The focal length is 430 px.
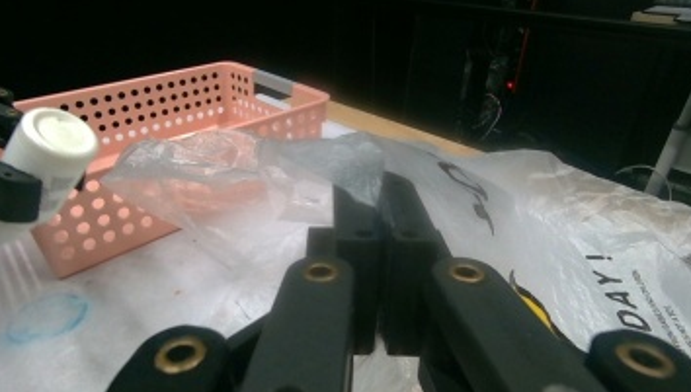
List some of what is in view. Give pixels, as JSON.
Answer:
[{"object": "faint blue ring", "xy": [43, 316]}]

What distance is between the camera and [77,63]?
87.9 centimetres

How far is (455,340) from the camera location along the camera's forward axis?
64mm

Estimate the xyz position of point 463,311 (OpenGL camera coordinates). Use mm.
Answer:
(18, -17, -64)

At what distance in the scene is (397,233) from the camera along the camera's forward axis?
0.083 metres

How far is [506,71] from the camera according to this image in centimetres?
188.3

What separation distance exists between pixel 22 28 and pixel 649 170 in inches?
70.73

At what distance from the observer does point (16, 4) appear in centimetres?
76.9

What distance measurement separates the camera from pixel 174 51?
1.069 meters

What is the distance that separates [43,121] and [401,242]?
17.9 cm

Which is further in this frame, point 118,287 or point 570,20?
point 570,20

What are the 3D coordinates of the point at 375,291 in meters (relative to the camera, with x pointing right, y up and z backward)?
(0.006, -0.019, -0.086)

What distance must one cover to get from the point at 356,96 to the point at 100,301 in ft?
4.368

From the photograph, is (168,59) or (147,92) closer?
(147,92)

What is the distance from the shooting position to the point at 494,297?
67 millimetres

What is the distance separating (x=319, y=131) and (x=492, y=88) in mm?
1660

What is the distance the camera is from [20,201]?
0.570ft

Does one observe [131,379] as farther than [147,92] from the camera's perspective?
No
